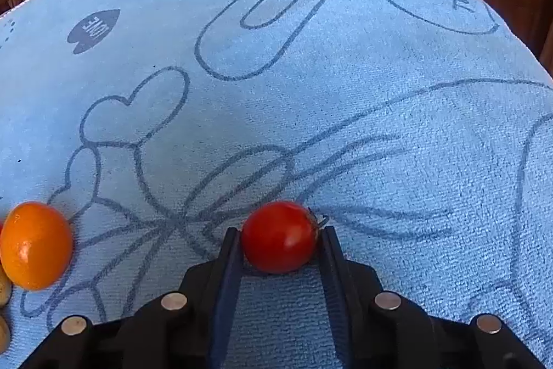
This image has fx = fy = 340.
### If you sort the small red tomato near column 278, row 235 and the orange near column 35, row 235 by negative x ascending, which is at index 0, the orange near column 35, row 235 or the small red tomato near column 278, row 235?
The small red tomato.

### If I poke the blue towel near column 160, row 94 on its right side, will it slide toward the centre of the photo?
No.

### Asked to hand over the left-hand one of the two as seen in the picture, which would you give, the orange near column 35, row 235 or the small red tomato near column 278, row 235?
The orange.

